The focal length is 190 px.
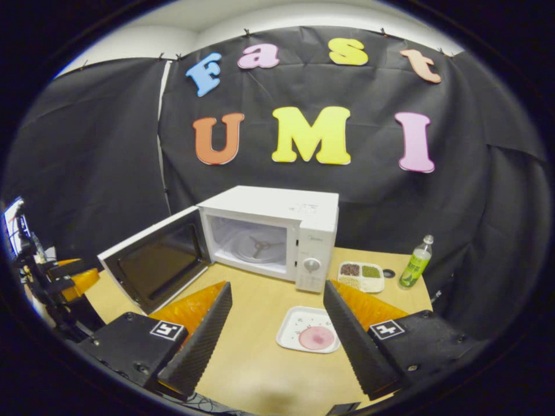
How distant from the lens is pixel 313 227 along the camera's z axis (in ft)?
1.326

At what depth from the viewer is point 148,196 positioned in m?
0.848

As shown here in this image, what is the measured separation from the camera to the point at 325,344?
0.985 ft

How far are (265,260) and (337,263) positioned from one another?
26.8 cm

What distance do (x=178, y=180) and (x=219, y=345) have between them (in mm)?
1005

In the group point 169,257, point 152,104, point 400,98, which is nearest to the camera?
point 169,257

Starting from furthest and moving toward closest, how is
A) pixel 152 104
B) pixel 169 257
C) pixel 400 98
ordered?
pixel 152 104 → pixel 400 98 → pixel 169 257

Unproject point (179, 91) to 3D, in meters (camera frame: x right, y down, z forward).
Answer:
(-0.566, -0.788, 0.750)

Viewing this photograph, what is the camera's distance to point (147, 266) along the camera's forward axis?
355 mm

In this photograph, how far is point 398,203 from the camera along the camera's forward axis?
2.214 feet

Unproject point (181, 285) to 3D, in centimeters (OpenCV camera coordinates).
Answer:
(-29.7, 27.3, 46.7)

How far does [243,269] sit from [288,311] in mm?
255

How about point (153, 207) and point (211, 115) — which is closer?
point (211, 115)

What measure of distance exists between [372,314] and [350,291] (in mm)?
33

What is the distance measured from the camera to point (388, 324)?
64 mm

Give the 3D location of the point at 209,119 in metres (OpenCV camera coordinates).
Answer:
(-0.342, -0.514, 0.792)

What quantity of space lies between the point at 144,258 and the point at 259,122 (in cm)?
77.6

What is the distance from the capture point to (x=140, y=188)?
80.1cm

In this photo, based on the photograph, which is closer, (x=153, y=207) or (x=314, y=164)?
(x=314, y=164)

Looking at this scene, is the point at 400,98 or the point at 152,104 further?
the point at 152,104

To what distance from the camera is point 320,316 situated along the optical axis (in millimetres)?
393

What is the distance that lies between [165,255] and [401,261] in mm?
817

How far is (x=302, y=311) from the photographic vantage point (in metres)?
0.416
